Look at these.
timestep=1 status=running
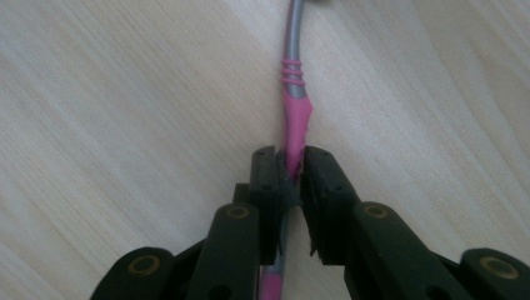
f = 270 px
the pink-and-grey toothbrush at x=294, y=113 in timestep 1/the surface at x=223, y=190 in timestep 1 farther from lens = surface at x=223, y=190 in timestep 1
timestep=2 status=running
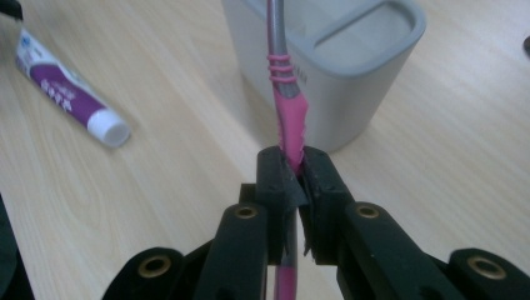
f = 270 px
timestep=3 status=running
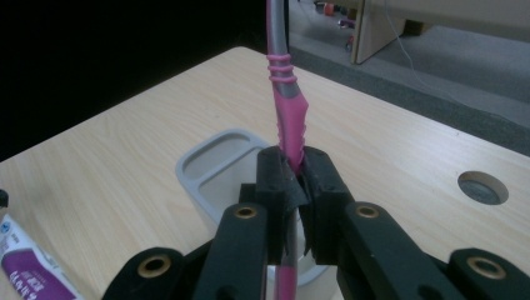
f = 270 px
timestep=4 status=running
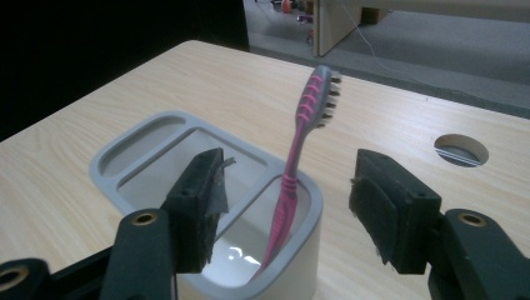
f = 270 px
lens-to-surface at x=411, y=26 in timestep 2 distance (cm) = 15.9
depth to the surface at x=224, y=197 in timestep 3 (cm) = 23.9
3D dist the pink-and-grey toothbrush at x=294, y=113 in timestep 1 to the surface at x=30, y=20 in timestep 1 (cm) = 11.6
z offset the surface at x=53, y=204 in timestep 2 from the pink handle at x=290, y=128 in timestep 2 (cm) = 15.7
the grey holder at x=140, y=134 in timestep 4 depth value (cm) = 20.2
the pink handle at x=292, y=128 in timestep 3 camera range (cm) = 9.0
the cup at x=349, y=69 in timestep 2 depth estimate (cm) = 14.5
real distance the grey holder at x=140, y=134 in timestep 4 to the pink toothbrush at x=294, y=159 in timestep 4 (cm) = 12.4
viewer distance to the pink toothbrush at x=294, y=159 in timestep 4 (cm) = 14.2
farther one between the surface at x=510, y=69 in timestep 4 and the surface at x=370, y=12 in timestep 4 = surface at x=370, y=12 in timestep 4
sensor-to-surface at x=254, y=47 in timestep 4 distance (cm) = 194.3
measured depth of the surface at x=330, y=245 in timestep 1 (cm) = 7.5
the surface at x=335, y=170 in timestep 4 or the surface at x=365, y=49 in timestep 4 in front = surface at x=335, y=170 in timestep 4
